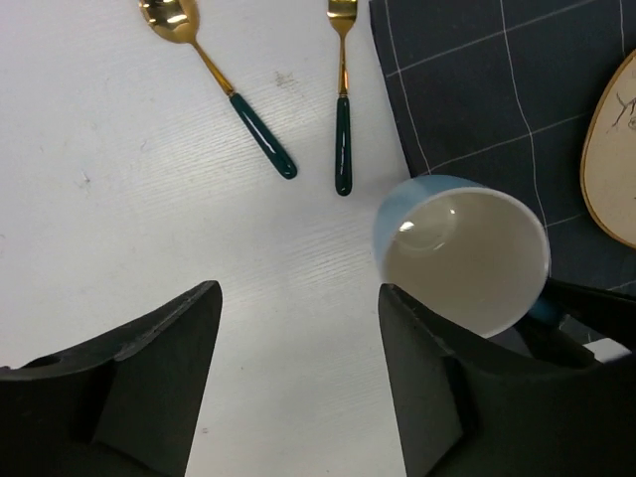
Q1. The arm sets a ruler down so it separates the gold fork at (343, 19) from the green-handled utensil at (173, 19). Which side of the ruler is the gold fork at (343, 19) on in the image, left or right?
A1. right

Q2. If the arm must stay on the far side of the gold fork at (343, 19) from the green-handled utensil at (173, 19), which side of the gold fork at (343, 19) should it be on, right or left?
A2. right

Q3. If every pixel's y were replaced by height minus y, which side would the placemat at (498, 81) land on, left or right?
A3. right

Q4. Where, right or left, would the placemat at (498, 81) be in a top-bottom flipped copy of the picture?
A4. right

